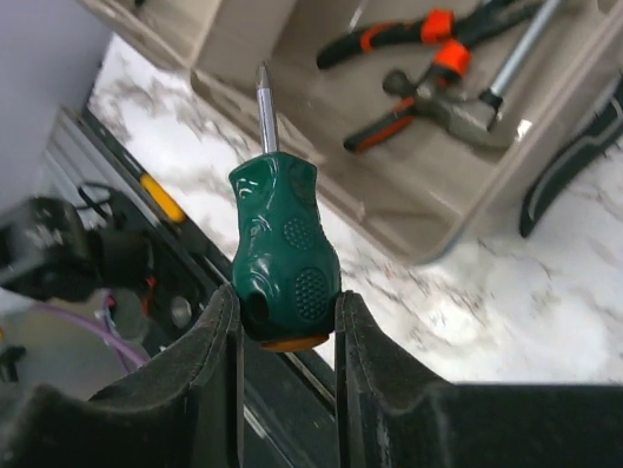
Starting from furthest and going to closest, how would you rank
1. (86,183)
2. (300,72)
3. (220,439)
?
(86,183) > (300,72) > (220,439)

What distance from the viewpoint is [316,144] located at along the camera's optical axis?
0.924ft

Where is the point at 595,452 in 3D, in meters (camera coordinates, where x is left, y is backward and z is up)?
(-0.019, -0.030, -0.015)

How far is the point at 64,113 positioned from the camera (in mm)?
642

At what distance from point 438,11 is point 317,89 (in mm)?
114

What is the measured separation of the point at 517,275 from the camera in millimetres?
284

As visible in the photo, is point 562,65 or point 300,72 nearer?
point 562,65

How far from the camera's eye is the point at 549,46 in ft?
0.900

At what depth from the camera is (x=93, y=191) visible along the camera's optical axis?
1.900 ft

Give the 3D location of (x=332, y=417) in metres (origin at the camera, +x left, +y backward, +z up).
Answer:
(-0.017, -0.362, -0.145)

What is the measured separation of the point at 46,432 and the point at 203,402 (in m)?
0.036

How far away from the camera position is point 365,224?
228mm

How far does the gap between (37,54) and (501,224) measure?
0.596 meters

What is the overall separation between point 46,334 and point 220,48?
1.890 ft

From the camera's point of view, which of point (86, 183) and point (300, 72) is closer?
point (300, 72)

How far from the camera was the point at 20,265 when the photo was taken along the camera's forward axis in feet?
1.252

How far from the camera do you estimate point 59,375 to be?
61.2 centimetres

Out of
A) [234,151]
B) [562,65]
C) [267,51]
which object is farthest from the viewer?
[234,151]

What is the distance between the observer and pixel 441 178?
31.0 centimetres

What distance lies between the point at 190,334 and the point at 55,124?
665 mm

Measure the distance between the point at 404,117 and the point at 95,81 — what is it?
0.531 meters

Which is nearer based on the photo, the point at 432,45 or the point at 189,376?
the point at 189,376

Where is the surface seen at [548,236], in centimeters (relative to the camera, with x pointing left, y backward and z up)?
(-14.2, -27.5, -0.1)
